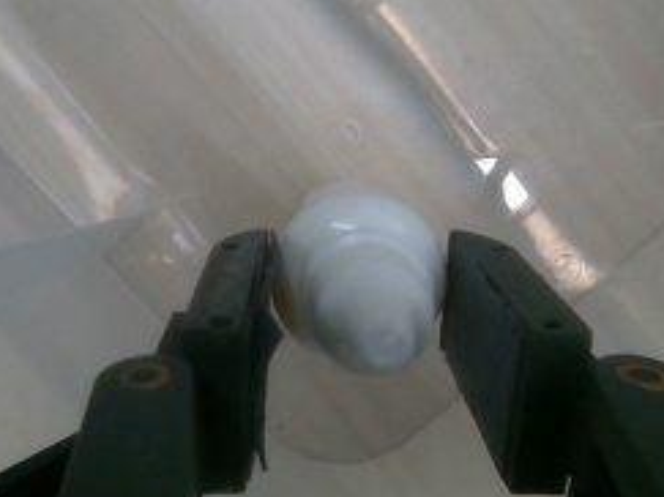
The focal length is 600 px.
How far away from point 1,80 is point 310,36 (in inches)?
3.12

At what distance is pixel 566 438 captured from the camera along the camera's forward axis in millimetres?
77

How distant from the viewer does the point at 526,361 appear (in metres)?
0.075

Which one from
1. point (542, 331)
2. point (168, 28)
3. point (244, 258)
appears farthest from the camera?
point (168, 28)

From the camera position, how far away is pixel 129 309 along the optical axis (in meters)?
0.157

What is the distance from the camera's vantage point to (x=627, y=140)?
15.6cm

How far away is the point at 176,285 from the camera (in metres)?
0.156

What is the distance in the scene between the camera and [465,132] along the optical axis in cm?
15.4

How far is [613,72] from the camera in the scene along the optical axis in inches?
6.03

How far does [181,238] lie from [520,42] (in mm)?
100

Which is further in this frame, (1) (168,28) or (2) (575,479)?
(1) (168,28)

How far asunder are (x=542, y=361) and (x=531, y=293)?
12 mm

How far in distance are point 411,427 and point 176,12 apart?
126 mm

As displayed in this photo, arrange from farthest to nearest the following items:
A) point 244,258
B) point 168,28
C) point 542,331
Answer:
point 168,28, point 244,258, point 542,331

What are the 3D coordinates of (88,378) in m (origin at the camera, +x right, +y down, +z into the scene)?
(-0.066, 0.035, 0.159)

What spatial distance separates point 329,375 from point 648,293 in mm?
88

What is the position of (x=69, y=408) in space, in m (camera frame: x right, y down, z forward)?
(-0.072, 0.044, 0.160)

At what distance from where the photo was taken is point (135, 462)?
5.6 cm

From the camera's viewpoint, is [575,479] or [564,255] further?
[564,255]

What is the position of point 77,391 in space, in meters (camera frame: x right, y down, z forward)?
(-0.070, 0.039, 0.160)

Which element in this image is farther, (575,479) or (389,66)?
(389,66)

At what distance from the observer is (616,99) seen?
6.07 inches

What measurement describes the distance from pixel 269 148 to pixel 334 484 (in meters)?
0.095
